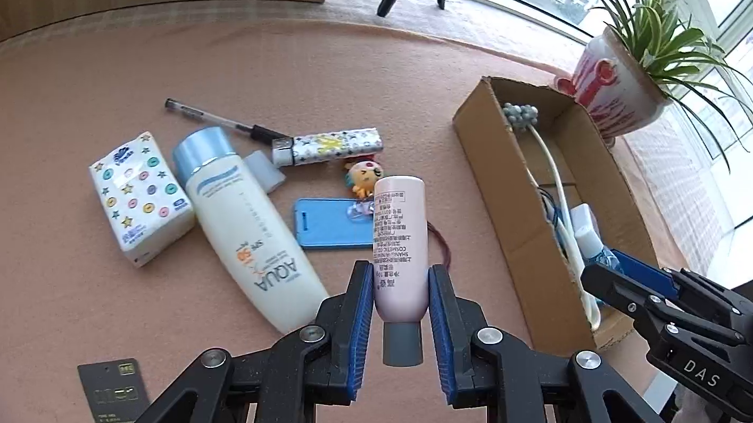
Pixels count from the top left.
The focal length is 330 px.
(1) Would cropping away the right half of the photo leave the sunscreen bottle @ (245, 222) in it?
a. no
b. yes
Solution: b
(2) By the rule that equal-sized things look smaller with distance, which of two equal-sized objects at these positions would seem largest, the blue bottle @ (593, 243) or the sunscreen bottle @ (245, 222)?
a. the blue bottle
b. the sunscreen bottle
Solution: b
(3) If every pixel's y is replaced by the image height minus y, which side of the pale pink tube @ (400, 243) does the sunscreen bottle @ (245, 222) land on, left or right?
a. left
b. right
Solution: a
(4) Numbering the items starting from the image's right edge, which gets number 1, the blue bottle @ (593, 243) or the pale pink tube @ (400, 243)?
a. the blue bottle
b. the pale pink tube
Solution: a
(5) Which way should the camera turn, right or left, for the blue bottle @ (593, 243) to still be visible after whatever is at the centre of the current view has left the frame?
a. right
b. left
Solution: a
